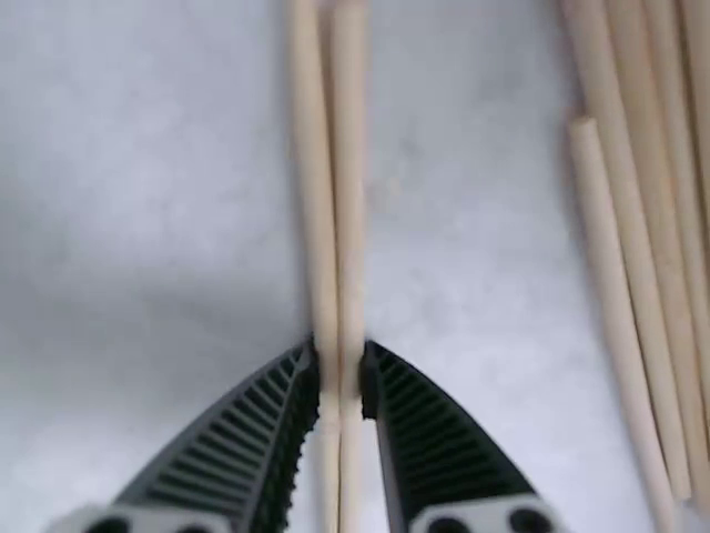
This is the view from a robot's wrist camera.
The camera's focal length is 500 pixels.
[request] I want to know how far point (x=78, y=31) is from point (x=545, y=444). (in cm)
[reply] 17.9 cm
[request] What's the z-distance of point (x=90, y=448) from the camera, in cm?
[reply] 15.3 cm
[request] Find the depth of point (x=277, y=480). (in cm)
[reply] 9.1 cm
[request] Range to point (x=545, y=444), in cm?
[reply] 17.4 cm
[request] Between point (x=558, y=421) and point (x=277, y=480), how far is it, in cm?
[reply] 11.5 cm
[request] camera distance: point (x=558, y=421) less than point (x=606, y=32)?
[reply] No
